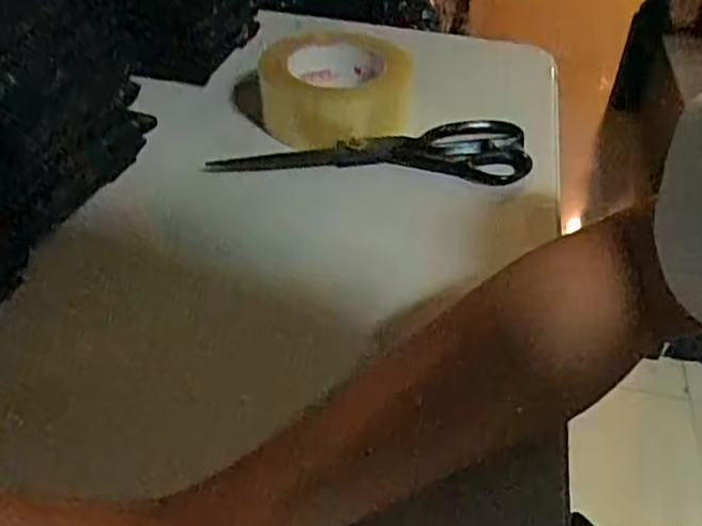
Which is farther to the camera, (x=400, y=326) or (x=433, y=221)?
(x=433, y=221)

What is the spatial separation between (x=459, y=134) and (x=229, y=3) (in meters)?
0.254

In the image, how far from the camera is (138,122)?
51.4 centimetres

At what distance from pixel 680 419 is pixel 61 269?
19.56 inches

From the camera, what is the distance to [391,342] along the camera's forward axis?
1.290 ft

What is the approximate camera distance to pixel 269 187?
522 millimetres

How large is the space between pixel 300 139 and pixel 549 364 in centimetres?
31.7

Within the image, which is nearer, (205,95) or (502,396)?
(502,396)

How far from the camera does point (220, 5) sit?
643 millimetres

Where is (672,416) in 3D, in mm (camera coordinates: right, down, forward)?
(270, 129, 596)

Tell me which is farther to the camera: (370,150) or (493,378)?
(370,150)

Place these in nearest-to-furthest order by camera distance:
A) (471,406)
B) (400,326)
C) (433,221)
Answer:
(471,406), (400,326), (433,221)

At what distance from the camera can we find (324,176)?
0.522 m

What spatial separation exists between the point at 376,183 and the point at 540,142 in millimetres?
608

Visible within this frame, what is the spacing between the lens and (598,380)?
13.37 inches

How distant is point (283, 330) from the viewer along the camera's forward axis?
0.497 m

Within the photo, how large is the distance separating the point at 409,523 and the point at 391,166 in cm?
28.4

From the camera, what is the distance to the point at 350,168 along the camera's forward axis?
1.733 ft

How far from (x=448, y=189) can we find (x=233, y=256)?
160 millimetres

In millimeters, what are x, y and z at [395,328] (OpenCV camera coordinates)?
(24, 36, 397)

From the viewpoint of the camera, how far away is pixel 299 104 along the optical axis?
548 millimetres

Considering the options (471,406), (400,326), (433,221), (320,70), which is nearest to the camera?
(471,406)

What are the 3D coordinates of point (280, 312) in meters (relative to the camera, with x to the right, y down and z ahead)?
(-0.047, 0.034, 0.493)
